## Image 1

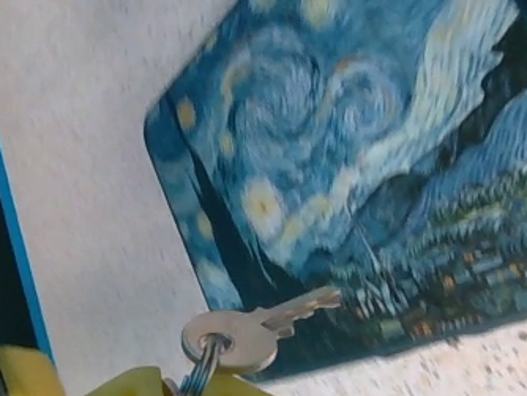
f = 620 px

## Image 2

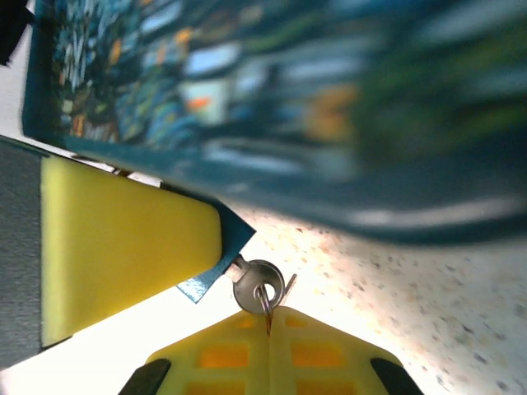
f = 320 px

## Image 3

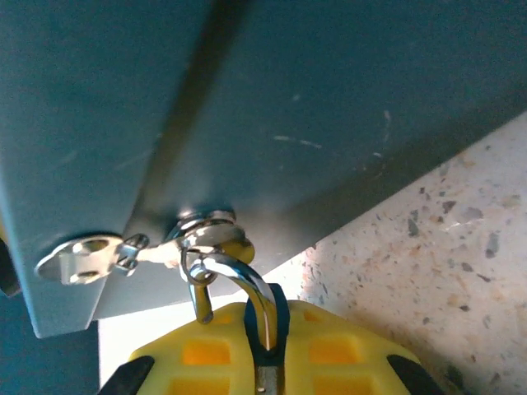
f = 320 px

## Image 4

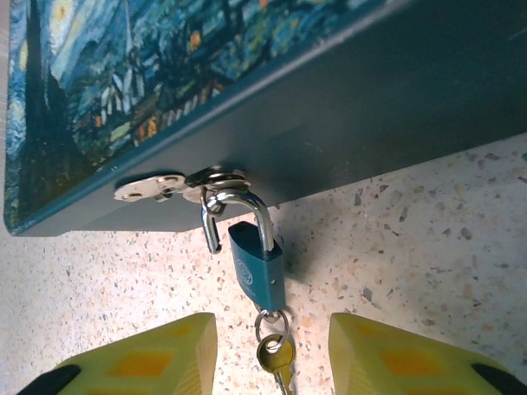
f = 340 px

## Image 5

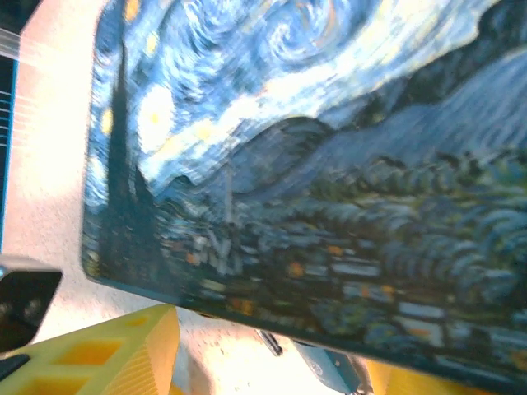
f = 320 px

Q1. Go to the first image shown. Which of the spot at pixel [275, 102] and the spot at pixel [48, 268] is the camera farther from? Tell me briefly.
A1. The spot at pixel [48, 268], I'd say.

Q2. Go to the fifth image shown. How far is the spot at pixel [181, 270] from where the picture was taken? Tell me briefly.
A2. Looks like 3.7 in.

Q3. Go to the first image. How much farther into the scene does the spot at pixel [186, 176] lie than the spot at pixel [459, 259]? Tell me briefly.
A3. 3.6 in more distance.

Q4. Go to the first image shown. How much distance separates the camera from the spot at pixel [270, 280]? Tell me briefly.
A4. Estimated at 9.2 in.

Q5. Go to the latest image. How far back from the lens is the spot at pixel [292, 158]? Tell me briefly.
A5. Roughly 2.9 in.

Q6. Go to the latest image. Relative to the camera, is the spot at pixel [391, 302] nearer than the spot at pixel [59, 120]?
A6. yes

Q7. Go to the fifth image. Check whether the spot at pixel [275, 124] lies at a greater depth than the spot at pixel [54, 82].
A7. no

